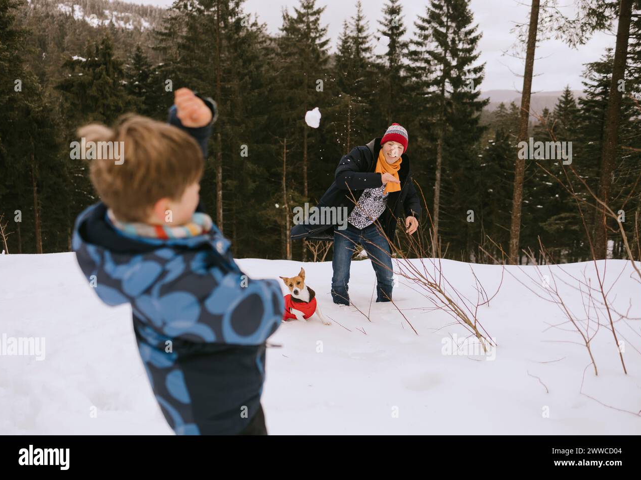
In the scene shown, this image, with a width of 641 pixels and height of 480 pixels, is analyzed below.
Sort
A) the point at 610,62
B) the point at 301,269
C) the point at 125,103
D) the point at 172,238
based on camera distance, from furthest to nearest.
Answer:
the point at 125,103, the point at 610,62, the point at 301,269, the point at 172,238

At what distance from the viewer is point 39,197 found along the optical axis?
20.4m

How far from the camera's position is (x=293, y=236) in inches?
165

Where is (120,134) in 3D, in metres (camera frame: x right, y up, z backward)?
(-0.54, 0.29, -1.06)

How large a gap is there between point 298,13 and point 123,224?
21.0 m

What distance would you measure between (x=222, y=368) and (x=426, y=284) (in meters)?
2.31

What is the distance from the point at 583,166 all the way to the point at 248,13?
18.5 metres

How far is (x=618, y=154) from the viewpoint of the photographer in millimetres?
12351

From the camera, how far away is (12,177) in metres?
18.7

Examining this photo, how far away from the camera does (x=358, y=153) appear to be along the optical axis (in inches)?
160

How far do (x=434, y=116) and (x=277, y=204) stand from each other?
976 cm

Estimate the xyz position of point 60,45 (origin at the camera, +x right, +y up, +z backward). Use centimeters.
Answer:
(-2990, 2234, -4507)

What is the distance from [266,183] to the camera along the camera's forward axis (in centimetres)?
2097

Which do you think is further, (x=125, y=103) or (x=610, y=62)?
(x=125, y=103)

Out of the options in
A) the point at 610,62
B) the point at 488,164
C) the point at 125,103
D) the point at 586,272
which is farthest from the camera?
the point at 488,164

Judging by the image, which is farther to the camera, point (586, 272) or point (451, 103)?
point (451, 103)

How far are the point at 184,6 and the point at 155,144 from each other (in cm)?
2085

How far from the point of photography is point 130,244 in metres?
1.09

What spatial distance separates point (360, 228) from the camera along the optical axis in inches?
164

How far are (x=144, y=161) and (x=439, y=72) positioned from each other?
71.5 feet

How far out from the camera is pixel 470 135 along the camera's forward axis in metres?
21.7

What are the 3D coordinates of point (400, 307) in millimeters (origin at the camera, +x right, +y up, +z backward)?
(836, -699, -4079)
